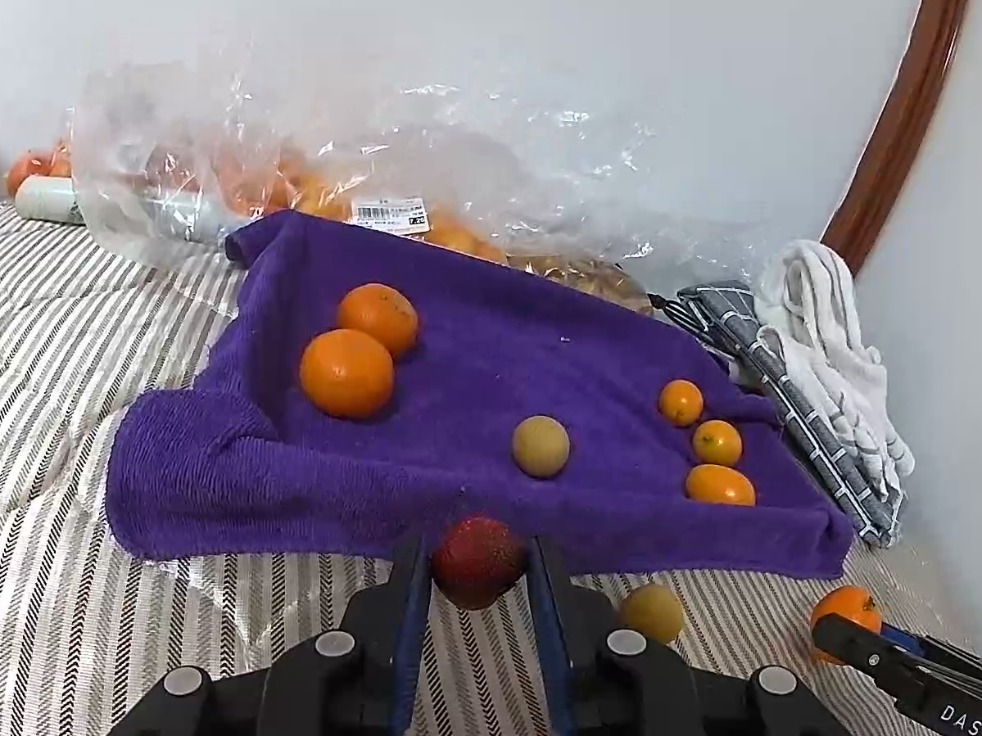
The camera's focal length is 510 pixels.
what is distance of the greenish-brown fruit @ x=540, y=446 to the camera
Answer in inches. 8.5 in
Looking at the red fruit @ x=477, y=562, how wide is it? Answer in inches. 0.9 in
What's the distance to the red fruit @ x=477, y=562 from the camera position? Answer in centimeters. 11.3 cm
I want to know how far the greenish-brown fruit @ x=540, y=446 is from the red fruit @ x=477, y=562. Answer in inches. 4.3 in
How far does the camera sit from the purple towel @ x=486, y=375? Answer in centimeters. 27.9 cm
